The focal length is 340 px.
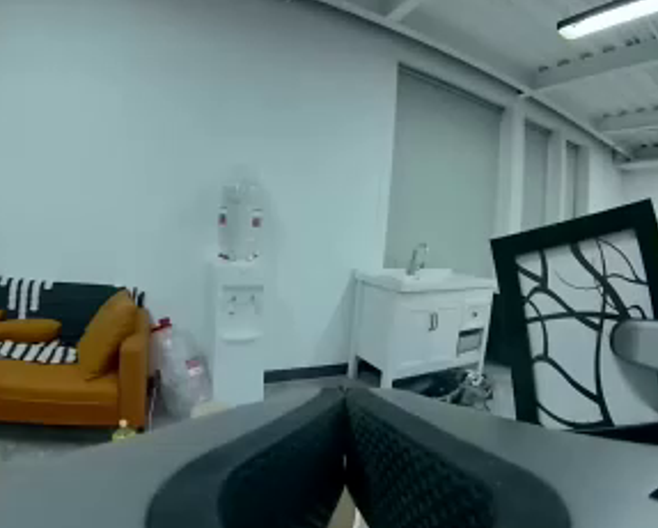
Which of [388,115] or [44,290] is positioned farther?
[388,115]

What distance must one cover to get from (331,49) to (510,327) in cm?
263.3

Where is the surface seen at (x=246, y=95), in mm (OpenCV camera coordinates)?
(-552, -1096, 2073)

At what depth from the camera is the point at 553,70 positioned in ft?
9.100

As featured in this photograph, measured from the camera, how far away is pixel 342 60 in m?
2.326

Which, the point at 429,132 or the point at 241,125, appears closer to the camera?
the point at 241,125

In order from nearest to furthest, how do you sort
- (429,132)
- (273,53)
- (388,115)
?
1. (273,53)
2. (388,115)
3. (429,132)

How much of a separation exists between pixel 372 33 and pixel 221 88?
134.0cm

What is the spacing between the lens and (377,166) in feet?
8.435

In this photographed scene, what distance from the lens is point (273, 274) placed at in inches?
91.59

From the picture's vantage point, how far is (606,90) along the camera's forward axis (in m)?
2.955

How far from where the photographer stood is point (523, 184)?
143.79 inches

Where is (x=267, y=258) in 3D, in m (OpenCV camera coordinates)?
(-0.413, -0.035, 2.289)

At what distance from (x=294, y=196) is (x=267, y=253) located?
432mm

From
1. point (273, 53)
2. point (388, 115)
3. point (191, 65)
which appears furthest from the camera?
point (388, 115)

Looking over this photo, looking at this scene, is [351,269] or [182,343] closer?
[182,343]

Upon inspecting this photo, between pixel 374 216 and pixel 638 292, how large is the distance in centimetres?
249.0

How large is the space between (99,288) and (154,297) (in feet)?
1.081

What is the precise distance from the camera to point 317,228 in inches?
95.22

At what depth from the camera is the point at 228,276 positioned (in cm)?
190.7

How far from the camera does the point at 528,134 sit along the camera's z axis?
3615 mm

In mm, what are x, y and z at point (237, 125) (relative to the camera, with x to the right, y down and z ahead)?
(-599, -886, 2079)

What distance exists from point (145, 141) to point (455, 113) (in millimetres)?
2695
